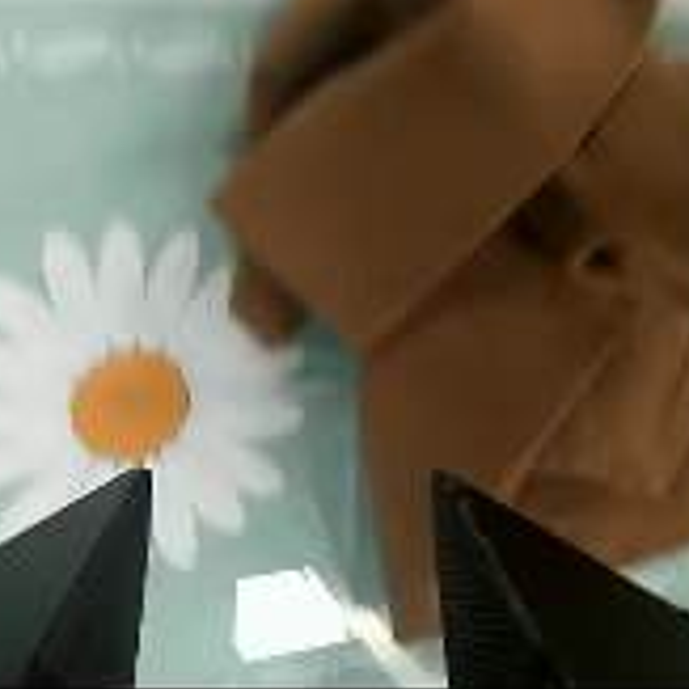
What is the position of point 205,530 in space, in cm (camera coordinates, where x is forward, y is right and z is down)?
(33.5, -4.6, 6.2)

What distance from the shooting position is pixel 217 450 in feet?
1.089

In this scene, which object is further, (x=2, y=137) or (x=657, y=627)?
(x=2, y=137)

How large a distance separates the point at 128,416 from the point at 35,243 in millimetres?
61

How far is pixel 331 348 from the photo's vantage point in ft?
1.141

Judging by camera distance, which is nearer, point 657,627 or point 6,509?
point 657,627

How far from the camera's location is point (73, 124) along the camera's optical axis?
11.74 inches

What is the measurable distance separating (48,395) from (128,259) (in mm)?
48

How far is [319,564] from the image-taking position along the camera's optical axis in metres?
0.359

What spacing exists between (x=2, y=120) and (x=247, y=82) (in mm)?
78

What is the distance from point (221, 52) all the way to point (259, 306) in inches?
3.18

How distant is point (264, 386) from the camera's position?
0.337 m

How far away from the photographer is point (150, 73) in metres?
0.308

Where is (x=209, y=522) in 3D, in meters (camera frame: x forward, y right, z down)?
(0.335, -0.045, 0.059)

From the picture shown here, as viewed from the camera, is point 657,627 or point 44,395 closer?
point 657,627

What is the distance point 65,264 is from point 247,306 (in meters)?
0.059

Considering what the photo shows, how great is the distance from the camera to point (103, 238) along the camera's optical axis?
0.999 ft

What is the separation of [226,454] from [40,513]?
0.062 metres

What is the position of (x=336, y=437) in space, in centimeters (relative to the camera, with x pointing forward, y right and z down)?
(35.3, -0.3, 3.2)

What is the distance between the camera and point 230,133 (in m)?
0.322

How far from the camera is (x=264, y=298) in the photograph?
32.2cm
